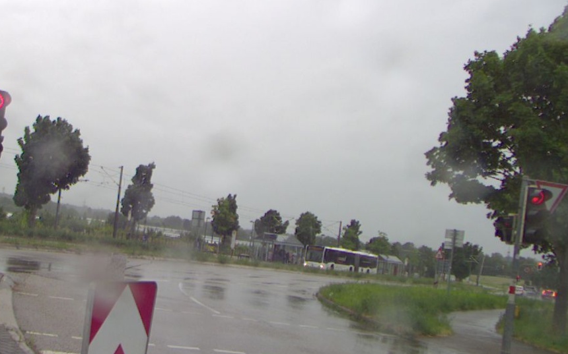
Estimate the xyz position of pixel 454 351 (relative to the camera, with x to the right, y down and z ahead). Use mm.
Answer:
(3558, 3627, 14750)

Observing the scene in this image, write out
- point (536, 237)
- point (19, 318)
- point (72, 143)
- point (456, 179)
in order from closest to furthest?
point (19, 318)
point (536, 237)
point (456, 179)
point (72, 143)

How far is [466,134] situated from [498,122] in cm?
178

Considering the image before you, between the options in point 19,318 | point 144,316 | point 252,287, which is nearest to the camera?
point 19,318

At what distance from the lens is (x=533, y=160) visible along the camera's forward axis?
1875 centimetres

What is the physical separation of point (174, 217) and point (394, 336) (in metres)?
14.1

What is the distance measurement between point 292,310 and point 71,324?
9313mm

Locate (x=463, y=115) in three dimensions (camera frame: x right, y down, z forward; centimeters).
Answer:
(505, -167, 2052)

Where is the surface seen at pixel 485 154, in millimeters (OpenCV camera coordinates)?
(6228, -628, 22640)

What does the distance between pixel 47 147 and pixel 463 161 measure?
3448 centimetres

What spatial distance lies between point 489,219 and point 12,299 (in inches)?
892

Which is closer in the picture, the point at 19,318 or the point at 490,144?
the point at 19,318

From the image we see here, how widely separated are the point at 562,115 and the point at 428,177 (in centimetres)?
403

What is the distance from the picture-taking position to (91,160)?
49.3 meters

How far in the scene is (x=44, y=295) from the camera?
12.1 m

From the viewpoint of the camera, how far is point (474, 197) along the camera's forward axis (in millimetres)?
22210

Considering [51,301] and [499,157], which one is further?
[499,157]

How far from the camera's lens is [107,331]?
367 inches

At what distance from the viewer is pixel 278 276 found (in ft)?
113

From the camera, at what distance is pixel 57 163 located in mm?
46973

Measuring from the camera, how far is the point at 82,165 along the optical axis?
4889cm

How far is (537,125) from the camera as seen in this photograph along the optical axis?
1844 centimetres

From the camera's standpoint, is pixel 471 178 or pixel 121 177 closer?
pixel 471 178
